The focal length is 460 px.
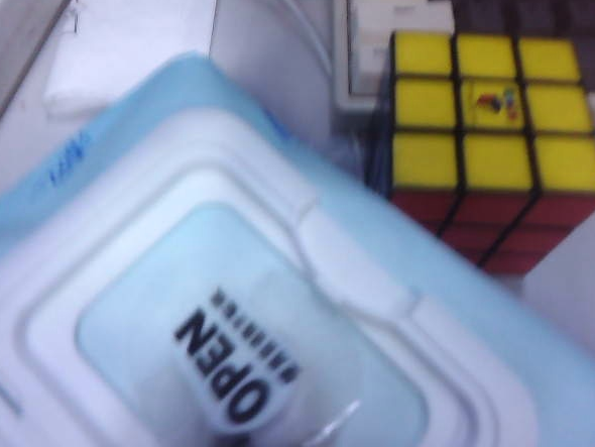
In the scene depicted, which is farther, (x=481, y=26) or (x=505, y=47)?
(x=481, y=26)

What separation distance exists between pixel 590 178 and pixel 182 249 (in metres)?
0.10

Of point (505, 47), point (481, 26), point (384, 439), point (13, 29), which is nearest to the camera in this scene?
point (384, 439)

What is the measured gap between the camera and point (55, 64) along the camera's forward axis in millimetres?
212

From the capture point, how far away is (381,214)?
0.372ft

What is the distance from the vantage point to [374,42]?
177 mm

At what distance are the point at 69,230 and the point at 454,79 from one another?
4.38 inches

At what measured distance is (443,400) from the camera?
0.306 ft

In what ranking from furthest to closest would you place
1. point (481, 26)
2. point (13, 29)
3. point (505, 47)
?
point (13, 29)
point (481, 26)
point (505, 47)

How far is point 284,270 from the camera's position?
0.10 meters

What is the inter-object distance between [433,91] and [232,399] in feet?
0.32

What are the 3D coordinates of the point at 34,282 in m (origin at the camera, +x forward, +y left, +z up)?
(0.103, 0.058, -0.013)

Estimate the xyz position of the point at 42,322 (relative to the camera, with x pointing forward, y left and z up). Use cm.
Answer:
(10.0, 5.5, -2.1)

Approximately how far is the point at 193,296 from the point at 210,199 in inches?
0.89

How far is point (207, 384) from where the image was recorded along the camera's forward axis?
98 mm

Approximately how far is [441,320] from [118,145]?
0.301 ft

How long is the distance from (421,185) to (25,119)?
0.18 metres

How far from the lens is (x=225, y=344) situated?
10.0 centimetres

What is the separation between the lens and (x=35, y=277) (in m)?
0.10

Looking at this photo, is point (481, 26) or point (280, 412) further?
point (481, 26)

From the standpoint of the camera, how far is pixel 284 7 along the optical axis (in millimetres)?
230

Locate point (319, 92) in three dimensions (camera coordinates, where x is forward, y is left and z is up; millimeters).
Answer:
(206, -10, 59)
